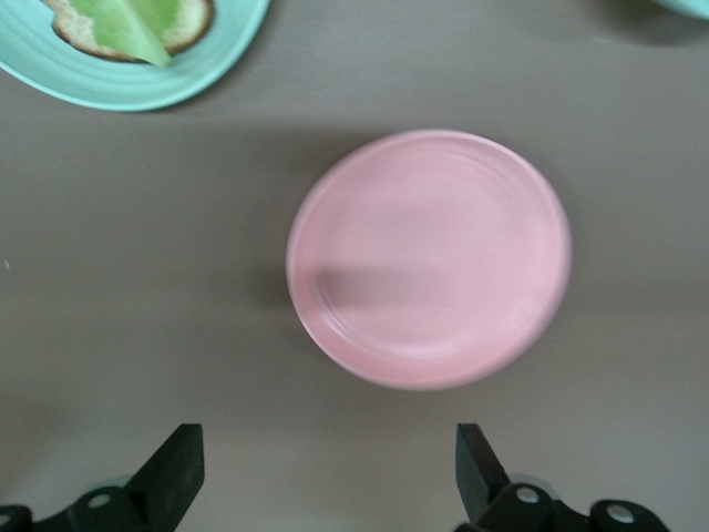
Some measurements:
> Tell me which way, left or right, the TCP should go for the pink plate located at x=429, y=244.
Right
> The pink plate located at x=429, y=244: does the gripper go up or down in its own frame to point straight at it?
Up
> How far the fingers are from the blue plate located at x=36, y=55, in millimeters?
275 millimeters
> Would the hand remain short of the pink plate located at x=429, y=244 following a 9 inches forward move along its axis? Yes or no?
No
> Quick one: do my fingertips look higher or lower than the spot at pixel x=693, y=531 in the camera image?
Higher
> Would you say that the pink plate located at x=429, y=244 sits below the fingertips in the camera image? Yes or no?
No
